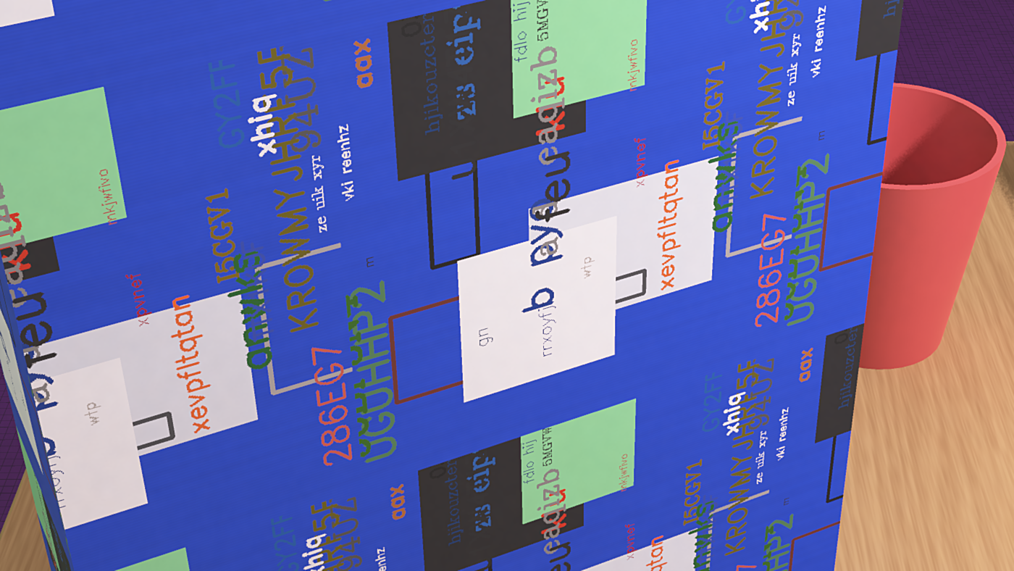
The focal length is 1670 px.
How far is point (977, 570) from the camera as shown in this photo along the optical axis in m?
0.560

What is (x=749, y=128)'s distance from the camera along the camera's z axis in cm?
35.1

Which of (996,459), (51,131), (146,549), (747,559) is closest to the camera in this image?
(51,131)

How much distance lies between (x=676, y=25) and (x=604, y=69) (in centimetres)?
1.7

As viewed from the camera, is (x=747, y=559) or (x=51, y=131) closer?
(x=51, y=131)

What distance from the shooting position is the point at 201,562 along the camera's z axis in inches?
13.56

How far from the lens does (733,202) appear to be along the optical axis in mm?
360

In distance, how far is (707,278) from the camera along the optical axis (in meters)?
0.368

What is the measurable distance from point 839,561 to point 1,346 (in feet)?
1.039

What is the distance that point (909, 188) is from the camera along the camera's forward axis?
59.2 centimetres

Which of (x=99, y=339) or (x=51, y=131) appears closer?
(x=51, y=131)

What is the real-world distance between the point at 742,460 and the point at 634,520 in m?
0.031

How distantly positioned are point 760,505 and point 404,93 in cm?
16.3

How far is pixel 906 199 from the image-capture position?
594 mm

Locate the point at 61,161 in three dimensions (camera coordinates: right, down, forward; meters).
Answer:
(-0.076, -0.021, 0.284)

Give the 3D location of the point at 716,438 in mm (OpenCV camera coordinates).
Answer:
(50, 36, 396)

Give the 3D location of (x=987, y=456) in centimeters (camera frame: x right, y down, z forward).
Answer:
(17.4, 6.2, 60.8)

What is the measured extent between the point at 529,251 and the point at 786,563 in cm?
14.0

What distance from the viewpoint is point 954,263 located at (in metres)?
0.625

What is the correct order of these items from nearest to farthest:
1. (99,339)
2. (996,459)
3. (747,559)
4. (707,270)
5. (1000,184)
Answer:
(99,339) → (707,270) → (747,559) → (996,459) → (1000,184)

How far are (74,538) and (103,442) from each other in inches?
0.89

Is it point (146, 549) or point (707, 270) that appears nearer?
point (146, 549)

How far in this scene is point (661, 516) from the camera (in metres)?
0.402
